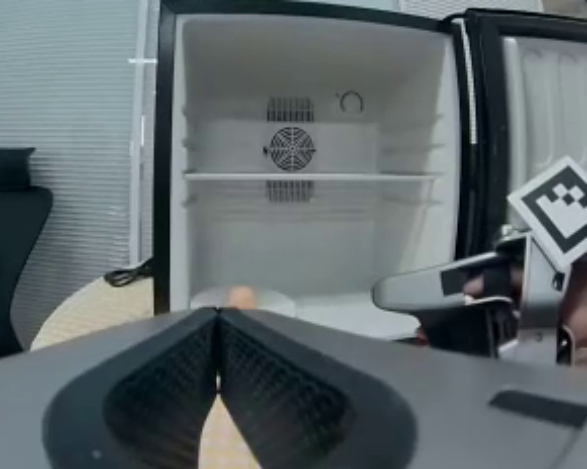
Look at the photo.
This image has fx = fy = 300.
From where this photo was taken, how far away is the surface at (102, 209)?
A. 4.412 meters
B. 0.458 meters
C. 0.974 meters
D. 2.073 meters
C

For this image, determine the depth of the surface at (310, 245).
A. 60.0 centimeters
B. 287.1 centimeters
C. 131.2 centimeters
A

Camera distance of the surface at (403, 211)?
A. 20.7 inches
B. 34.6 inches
A

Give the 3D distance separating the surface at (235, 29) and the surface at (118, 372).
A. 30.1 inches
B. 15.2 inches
B

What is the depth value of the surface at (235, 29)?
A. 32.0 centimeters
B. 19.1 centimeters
A

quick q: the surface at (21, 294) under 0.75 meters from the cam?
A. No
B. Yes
A

